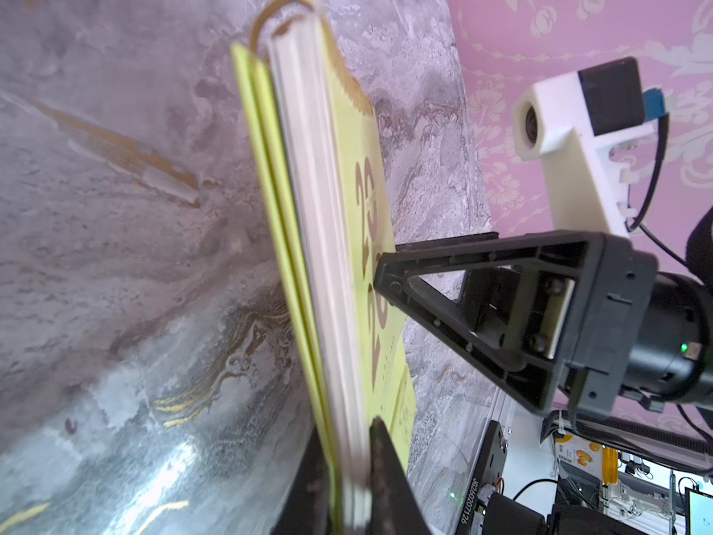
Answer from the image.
> i need the depth for point (165, 421)
[cm] Tell me briefly.
11.6 cm from the camera.
> i need the depth for point (222, 53)
[cm] Tell me briefly.
About 12.9 cm from the camera.
> how far away is point (480, 508) from the camera in this shot
[cm] Answer in a sentence.
I'd estimate 33.8 cm.
